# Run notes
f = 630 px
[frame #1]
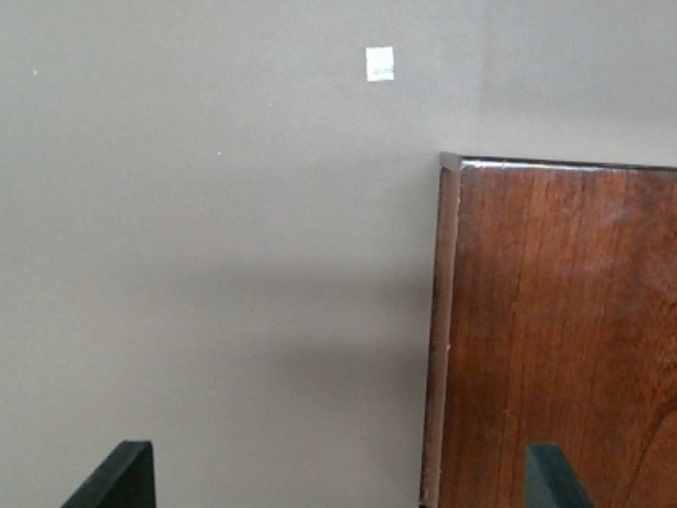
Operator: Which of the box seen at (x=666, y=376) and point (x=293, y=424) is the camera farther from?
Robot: Farther: point (x=293, y=424)
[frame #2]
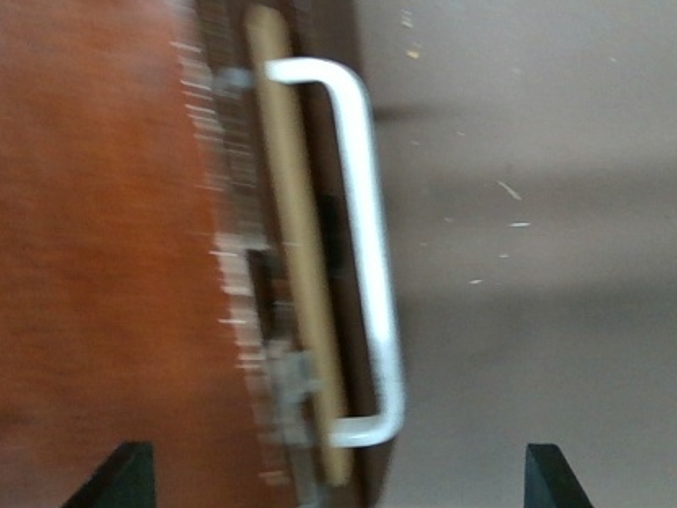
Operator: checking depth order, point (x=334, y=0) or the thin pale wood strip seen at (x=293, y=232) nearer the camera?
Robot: Looks like the thin pale wood strip seen at (x=293, y=232).
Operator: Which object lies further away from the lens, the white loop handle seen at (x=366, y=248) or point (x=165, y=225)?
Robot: My answer is the white loop handle seen at (x=366, y=248).
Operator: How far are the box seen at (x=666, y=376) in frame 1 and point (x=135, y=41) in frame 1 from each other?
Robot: Looks like 50.2 cm.
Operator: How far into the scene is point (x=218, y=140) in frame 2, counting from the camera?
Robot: 19.4 cm.
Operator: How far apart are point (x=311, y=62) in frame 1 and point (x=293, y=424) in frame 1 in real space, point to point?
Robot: Best guess: 33.7 cm.
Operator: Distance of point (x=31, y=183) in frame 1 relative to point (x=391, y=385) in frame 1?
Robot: Estimated: 38.4 cm.
